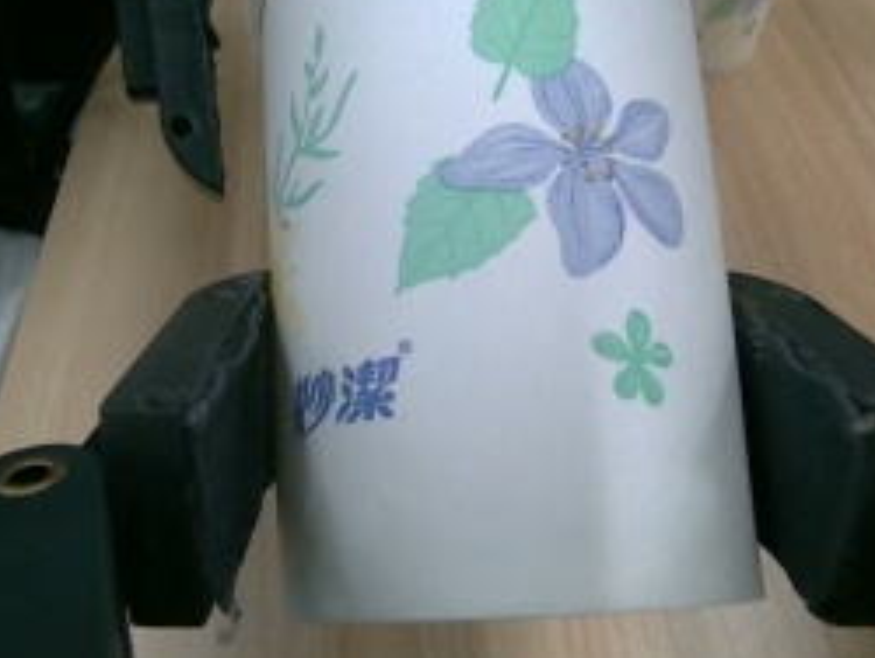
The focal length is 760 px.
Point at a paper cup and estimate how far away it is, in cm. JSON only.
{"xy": [509, 456], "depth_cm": 6.5}
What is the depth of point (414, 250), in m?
0.07
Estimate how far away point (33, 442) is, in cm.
24.6
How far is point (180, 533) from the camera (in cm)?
6.5
